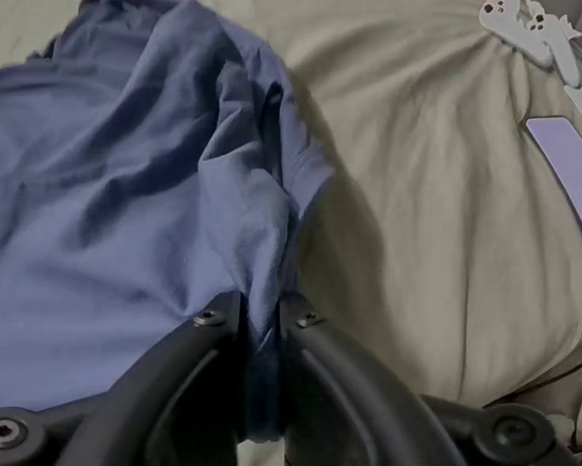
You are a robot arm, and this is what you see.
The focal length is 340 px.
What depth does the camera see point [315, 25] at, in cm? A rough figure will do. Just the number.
30
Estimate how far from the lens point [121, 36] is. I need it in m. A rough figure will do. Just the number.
0.22
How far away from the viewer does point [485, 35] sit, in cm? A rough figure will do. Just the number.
34
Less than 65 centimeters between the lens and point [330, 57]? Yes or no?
yes
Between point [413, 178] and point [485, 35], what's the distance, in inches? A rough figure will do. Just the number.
12
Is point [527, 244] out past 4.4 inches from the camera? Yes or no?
yes
